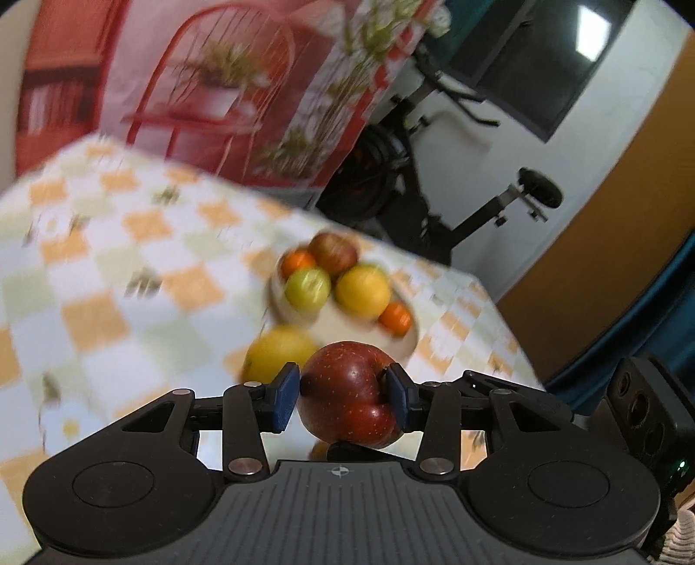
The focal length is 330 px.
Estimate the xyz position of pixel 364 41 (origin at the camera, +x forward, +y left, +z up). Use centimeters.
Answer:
(87.1, -8.3, 87.2)

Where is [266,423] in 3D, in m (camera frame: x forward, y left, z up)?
(0.099, 0.024, -0.042)

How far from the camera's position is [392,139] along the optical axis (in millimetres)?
1292

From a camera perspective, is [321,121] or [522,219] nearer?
[321,121]

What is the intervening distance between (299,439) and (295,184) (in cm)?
118.1

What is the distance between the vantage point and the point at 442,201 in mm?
1517

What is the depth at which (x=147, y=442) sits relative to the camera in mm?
62

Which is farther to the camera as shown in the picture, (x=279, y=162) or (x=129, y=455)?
(x=279, y=162)

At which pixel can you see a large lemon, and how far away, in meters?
(278, 352), 0.246 meters

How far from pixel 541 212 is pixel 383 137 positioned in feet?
2.405

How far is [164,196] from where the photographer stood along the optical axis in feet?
1.267

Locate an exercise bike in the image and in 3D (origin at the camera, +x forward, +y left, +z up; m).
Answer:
(411, 210), at (1.344, -0.304, 0.358)

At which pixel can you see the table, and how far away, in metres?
(109, 283), 0.254 metres

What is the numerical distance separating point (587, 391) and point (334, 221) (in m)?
1.309

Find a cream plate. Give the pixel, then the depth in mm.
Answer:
(404, 343), 396 mm

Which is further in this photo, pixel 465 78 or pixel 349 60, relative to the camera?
pixel 465 78

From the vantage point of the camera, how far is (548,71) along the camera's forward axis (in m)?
1.084

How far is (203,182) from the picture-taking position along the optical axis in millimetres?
462

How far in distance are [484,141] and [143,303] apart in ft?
5.097

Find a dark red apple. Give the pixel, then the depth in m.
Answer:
(348, 393), 0.139 m

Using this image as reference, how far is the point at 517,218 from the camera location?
1339mm

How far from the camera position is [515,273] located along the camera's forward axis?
141.8 centimetres
